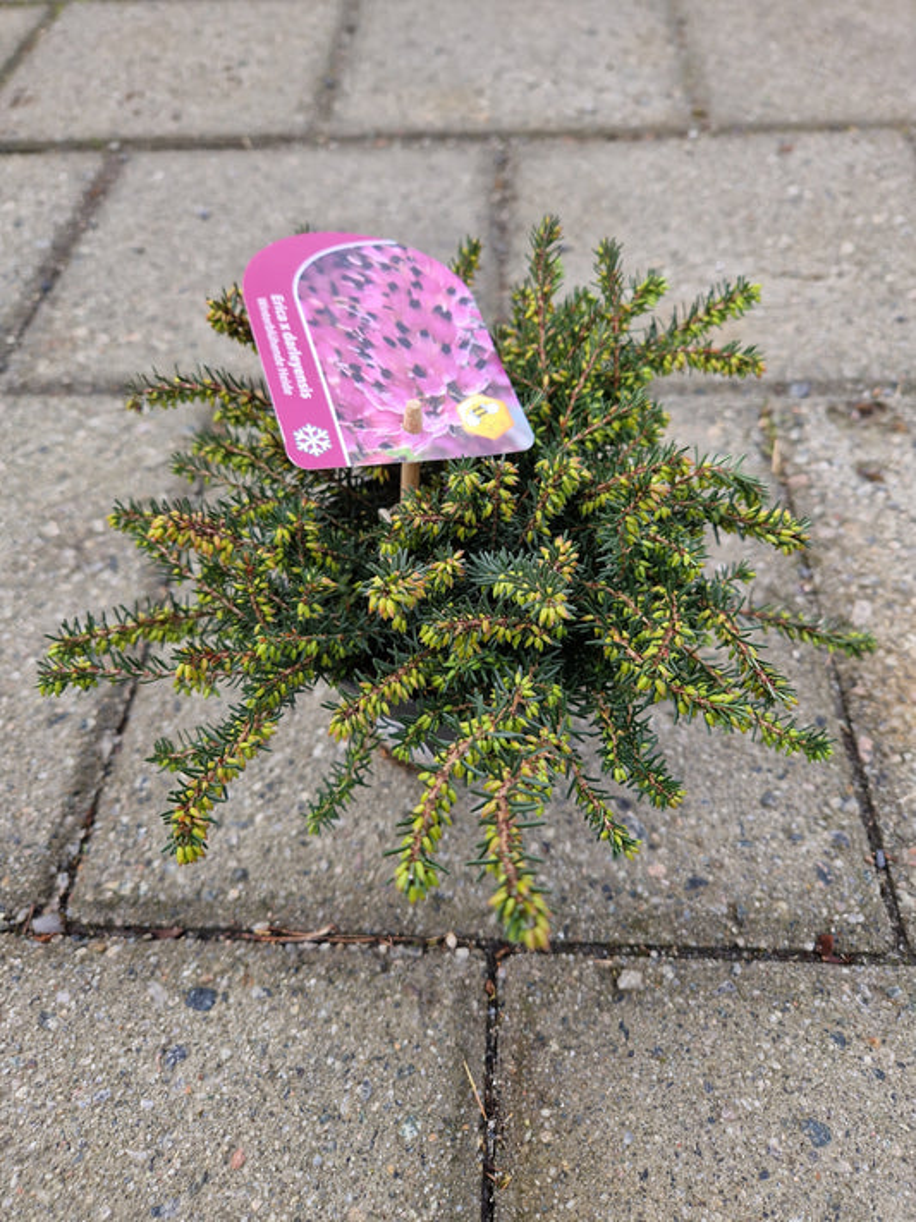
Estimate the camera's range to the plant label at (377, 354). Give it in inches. about 12.0 inches
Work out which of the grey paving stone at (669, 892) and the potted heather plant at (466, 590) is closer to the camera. the potted heather plant
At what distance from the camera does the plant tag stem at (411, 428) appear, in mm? about 291 millimeters
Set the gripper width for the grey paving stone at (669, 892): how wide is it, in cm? about 21.1 centimeters
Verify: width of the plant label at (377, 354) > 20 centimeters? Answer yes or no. no
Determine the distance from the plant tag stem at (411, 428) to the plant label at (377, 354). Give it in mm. about 25 millimeters
